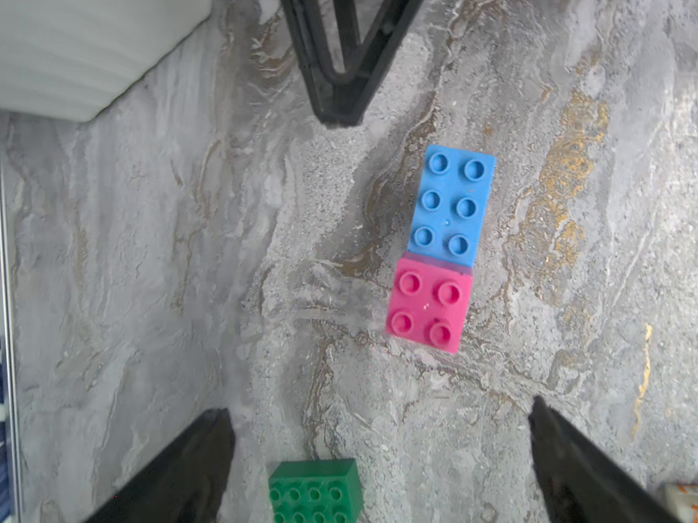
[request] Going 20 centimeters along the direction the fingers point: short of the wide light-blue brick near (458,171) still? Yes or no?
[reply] No
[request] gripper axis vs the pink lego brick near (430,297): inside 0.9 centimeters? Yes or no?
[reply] No
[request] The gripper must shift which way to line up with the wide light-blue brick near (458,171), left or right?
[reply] Right
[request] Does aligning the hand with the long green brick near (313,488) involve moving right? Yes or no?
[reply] No
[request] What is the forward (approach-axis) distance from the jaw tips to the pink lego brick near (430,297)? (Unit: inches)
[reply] 2.1 inches
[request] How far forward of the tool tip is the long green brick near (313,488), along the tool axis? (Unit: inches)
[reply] 3.3 inches
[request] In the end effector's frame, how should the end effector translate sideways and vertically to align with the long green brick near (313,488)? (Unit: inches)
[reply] Left 1.9 inches, down 6.9 inches
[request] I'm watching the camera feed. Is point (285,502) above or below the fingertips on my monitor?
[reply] Below
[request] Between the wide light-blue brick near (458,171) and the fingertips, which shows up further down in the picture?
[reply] The fingertips
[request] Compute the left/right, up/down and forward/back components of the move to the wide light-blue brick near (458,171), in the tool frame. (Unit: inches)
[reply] Right 1.3 inches, up 1.5 inches, forward 3.5 inches
